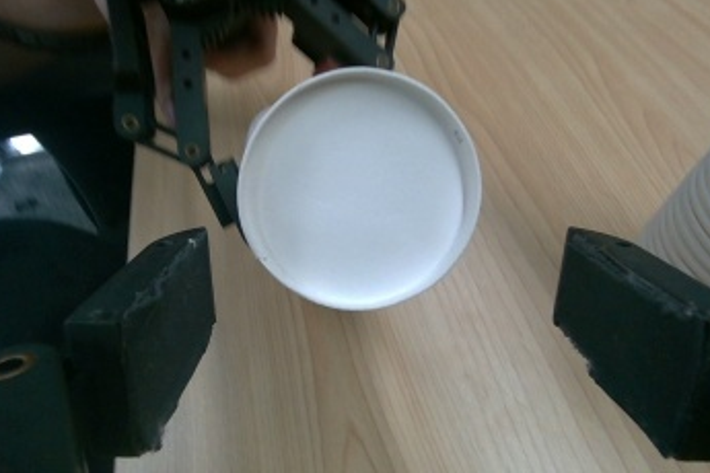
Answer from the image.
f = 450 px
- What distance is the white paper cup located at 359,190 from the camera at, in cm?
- approximately 13.8 cm
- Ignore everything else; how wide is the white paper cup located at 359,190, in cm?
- approximately 7.3 cm
